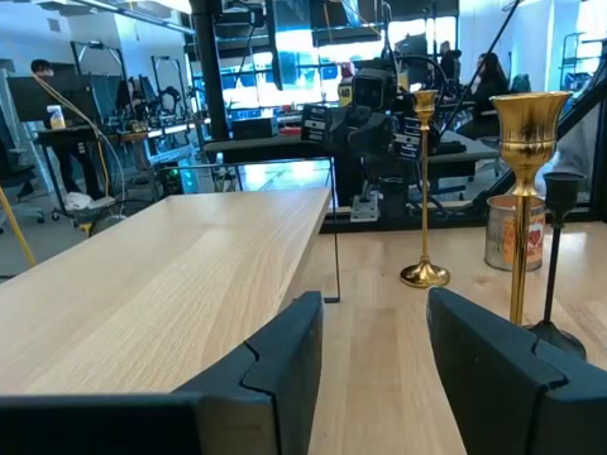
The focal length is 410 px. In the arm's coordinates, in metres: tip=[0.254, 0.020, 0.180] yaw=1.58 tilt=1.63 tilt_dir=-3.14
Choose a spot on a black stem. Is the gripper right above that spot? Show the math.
Black stem: pixel (555, 234)
Spot straight below the gripper: (380, 440)
Error right in the image ≈ 0.174 m
Error up in the image ≈ 0.232 m
Image right, in the arm's axes = (cos(yaw), sin(yaw)) = (cos(1.58), sin(1.58)) = (-0.009, 1.000)
Image up, in the arm's axes = (-sin(yaw), cos(yaw)) = (-1.000, -0.009)
Move = error right × image right + error up × image up = 0.174 × (-0.009, 1.000) + 0.232 × (-1.000, -0.009) = (-0.234, 0.172) m
Target = tip + move = (0.254, 0.020) + (-0.234, 0.172) = (0.020, 0.192) m
Distance to move = √((-0.234)² + 0.172²) = 0.290 m
Lined up (within 0.02 m)? 0.290 ≥ 0.02, so no
